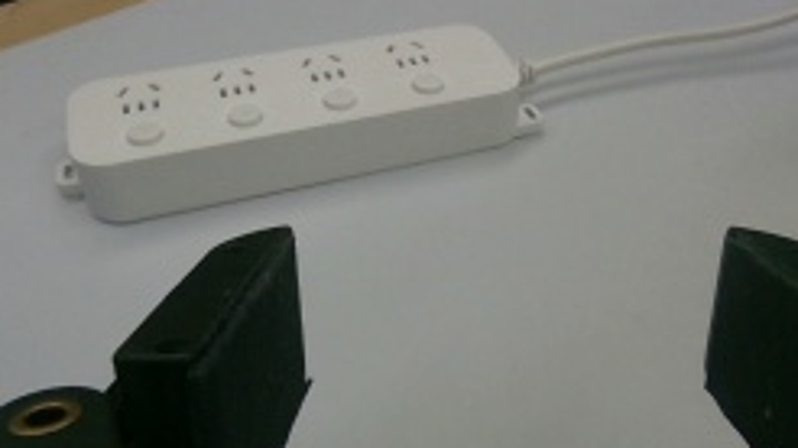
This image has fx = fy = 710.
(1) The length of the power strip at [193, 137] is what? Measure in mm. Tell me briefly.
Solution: It measures roughly 198 mm.
